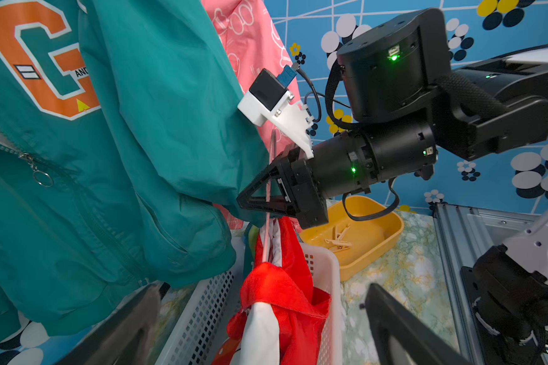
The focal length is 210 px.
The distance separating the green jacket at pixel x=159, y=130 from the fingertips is 7.5 in.
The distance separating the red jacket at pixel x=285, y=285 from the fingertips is 5.3 in.
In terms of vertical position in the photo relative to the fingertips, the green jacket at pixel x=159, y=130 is further up.
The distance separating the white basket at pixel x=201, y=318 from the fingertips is 15.4 in.
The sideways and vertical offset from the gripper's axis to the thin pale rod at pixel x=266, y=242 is 0.5 in right and 4.2 in down.
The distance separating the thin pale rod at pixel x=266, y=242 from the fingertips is 7.2 in.
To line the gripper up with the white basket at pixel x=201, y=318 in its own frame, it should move 4.3 in left and 12.8 in down.
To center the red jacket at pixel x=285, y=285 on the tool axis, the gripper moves 1.1 in right and 4.0 in down.
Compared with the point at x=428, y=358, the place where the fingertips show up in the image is higher.
